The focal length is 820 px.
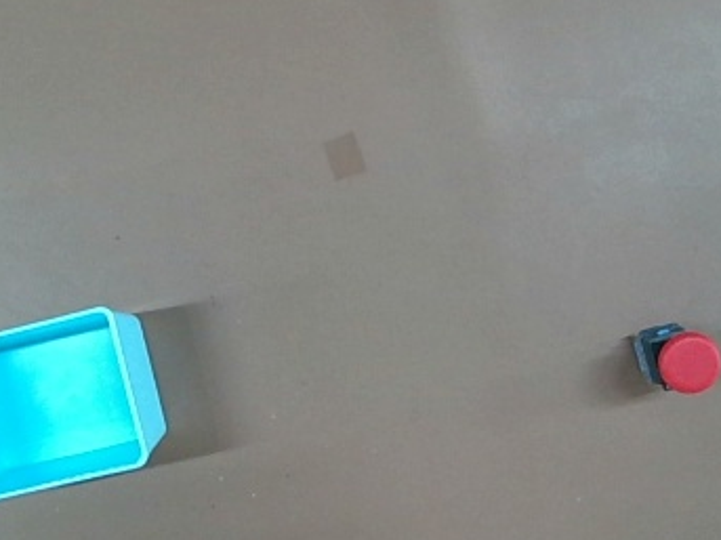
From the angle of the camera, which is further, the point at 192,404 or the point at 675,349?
the point at 192,404

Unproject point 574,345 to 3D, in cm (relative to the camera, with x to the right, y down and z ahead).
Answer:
(15.4, 5.5, 58.1)

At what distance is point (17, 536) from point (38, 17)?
1.265ft

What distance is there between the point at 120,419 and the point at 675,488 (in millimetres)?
408

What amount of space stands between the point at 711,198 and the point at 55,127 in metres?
0.476

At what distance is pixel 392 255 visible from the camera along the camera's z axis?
1.932 ft

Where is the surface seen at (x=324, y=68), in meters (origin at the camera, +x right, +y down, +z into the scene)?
(-0.026, -0.144, 0.591)

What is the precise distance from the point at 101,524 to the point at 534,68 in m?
0.460

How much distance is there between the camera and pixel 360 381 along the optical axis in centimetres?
59.0

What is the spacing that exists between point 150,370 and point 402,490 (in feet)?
0.664

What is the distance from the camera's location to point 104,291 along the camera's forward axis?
60.1 centimetres

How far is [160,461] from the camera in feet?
1.962

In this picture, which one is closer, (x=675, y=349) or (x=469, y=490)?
(x=675, y=349)

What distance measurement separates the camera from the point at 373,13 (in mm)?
589

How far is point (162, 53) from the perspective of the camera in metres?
0.598

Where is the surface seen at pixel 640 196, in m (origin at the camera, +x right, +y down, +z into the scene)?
(0.199, -0.052, 0.579)

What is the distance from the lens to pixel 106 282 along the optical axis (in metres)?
0.601

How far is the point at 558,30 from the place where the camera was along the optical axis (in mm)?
582

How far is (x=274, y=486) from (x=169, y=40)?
1.094 ft

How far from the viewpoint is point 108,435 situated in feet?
1.968
